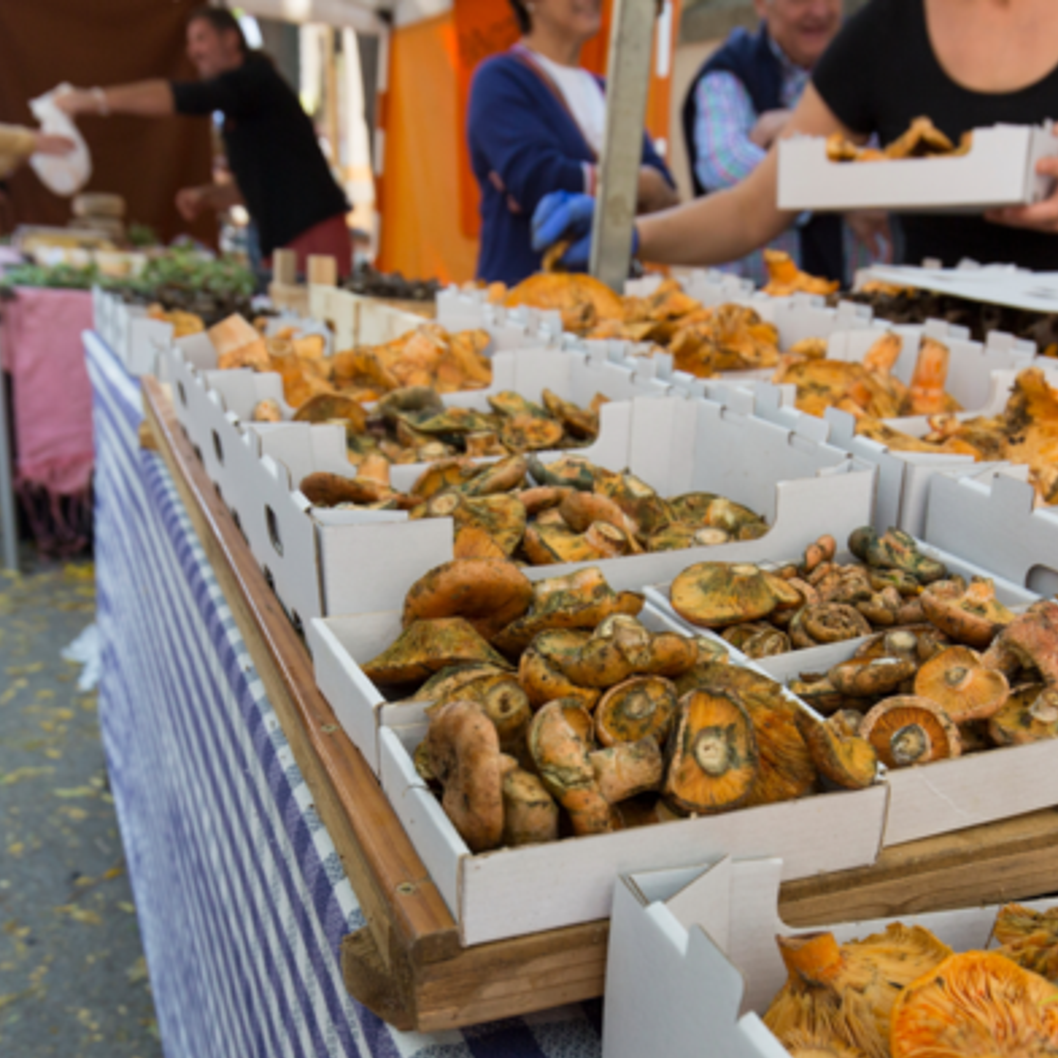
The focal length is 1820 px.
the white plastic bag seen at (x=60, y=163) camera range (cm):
391.8
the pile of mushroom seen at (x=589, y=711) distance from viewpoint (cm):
82.5
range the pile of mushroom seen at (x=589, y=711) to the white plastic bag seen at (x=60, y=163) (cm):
347.2
